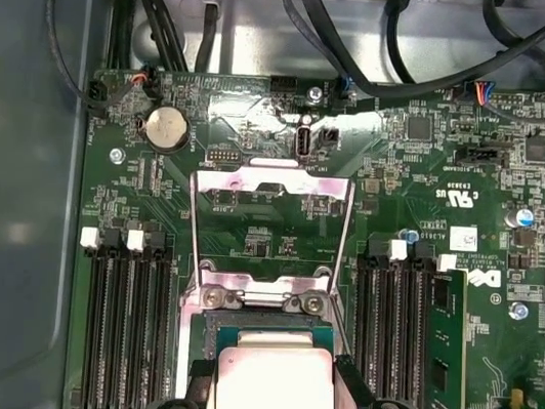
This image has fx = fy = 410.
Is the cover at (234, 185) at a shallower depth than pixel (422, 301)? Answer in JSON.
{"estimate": true}

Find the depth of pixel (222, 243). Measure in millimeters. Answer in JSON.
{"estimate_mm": 192}

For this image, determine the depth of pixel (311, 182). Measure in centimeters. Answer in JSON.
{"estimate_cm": 15.1}

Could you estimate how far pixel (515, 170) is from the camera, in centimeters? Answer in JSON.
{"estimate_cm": 20.3}

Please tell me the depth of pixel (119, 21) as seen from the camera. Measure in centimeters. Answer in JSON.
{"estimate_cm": 21.5}

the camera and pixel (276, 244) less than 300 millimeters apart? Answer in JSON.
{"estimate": true}

